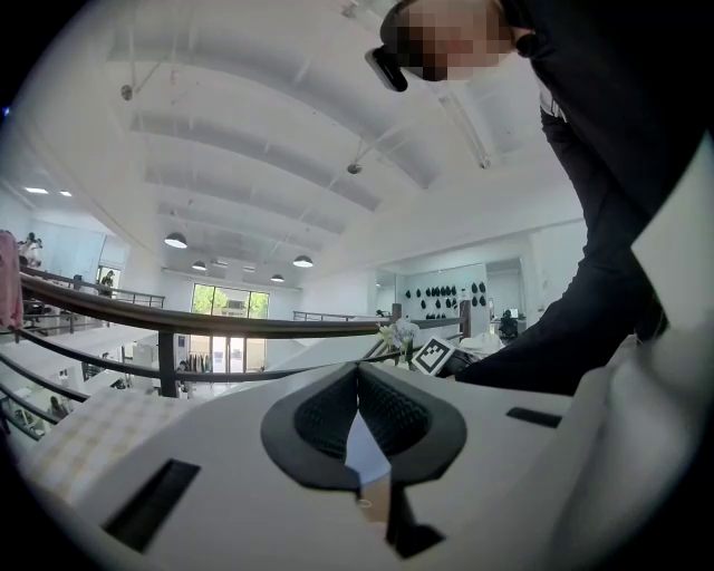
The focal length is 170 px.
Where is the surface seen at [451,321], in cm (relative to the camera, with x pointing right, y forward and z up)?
(112.8, 179.3, -47.3)

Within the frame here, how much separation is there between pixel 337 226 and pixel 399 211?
2138 millimetres

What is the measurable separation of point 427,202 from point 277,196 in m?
3.44

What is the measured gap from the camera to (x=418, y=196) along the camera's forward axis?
3.17 meters

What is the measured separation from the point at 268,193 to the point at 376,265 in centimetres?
315.4

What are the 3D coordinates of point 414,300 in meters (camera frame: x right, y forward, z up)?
(1.865, 5.104, -0.599)

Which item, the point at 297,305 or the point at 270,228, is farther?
the point at 297,305

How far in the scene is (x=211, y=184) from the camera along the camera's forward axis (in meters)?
2.89

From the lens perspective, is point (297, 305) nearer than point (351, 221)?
No

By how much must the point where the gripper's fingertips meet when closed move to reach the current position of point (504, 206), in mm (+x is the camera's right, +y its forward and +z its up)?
(2224, 1788, 1170)

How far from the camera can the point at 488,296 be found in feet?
11.46

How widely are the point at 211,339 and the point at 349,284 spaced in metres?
6.46

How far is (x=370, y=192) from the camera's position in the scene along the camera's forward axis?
11.629ft

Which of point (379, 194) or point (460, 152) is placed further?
point (379, 194)

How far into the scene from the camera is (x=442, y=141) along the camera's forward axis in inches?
78.95

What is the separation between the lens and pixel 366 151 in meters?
1.90

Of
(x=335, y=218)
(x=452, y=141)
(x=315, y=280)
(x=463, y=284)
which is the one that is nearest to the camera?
(x=452, y=141)

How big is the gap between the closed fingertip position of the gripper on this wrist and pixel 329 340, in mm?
2522

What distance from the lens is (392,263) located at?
3.73m

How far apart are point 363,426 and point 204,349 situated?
8386 mm

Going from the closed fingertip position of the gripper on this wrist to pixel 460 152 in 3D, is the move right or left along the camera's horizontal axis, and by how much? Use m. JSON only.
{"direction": "right", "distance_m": 1.728}

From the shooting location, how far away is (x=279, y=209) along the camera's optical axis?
396.5 centimetres

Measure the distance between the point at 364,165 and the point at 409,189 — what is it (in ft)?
3.72

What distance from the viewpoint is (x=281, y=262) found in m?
6.61

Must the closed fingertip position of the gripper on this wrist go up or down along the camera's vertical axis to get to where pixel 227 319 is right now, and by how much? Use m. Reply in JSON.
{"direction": "down", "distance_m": 0.091}

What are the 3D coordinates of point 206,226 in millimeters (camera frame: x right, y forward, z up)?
(-4573, 4078, 1690)

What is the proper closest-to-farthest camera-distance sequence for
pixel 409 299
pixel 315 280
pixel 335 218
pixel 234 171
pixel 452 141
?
pixel 452 141, pixel 234 171, pixel 335 218, pixel 409 299, pixel 315 280
